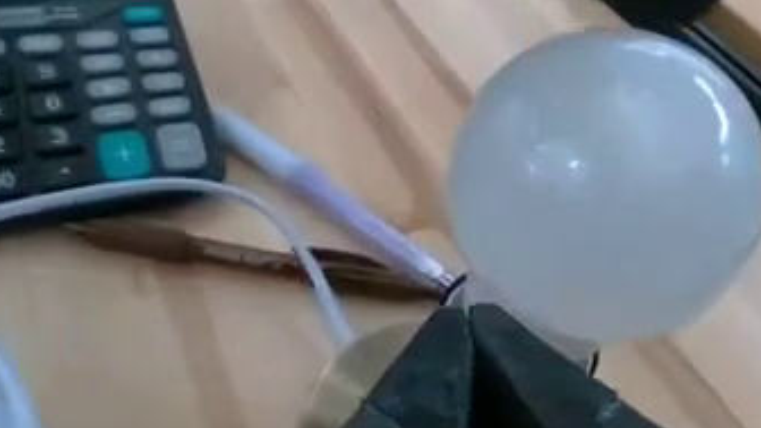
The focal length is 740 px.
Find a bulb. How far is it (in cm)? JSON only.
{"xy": [608, 170], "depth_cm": 12.0}
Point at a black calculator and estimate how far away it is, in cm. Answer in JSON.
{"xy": [37, 89], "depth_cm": 29.0}
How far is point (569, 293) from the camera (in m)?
0.126
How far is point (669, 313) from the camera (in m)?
0.129
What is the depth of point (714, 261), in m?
0.125
